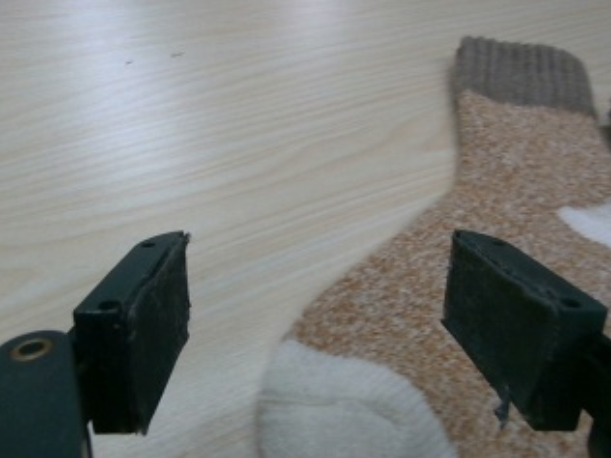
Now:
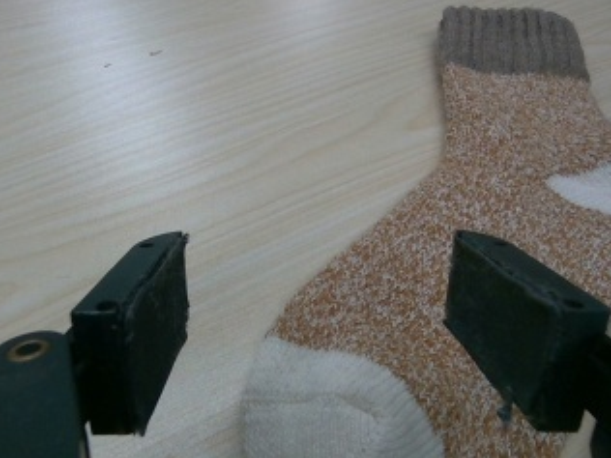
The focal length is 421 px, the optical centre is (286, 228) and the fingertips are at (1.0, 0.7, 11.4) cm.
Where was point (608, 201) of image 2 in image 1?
out of view
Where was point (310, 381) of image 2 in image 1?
[330, 386]
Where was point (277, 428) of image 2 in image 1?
[297, 429]
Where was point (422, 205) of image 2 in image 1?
[439, 224]
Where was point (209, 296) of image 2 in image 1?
[225, 297]
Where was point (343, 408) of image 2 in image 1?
[364, 414]
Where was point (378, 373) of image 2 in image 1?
[397, 383]
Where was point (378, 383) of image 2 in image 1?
[397, 392]
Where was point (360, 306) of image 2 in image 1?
[378, 316]
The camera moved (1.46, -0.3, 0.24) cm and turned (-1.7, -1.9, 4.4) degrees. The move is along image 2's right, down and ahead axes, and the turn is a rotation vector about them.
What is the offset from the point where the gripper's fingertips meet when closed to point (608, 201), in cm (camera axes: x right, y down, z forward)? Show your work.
Same point in image 1: out of view, so can't triangulate
Estimated depth ≈ 18.0 cm
Right of the camera = (x - centre x) · depth / focal length = (608 - 286) · 18.0 / 421 = 13.8 cm
Down from the camera = (y - centre y) · depth / focal length = (201 - 228) · 18.0 / 421 = -1.2 cm
Offset = (right, down, depth) - fingertips = (13.8, -1.2, 18.0) - (1.0, 0.7, 11.4) = (12.8, -1.9, 6.6) cm
Between the fingers? no
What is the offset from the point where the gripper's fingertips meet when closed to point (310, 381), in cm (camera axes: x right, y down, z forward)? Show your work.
Same point in image 1: (330, 386)
Lens distortion: small
Without the rotation = (330, 386) rotated by (1.7, 1.9, -4.4) degrees = (355, 368)
Disparity in x = 355 - 310 = 45 px
Pixels from centre = 355 - 286 = 69 px
Depth = (focal length · move right - pixels from centre · move ahead) / disparity = (421 · 1.46 - 69 · 0.24) / 45 = (614.66 - 16.56) / 45 = 598.1 / 45 = 13.3 cm
Right of the camera = (x - centre x) · depth / focal length = (310 - 286) · 13.3 / 421 = 0.8 cm
Down from the camera = (y - centre y) · depth / focal length = (381 - 228) · 13.3 / 421 = 4.8 cm
Offset = (right, down, depth) - fingertips = (0.8, 4.8, 13.3) - (1.0, 0.7, 11.4) = (-0.2, 4.1, 1.9) cm
Between the fingers? no
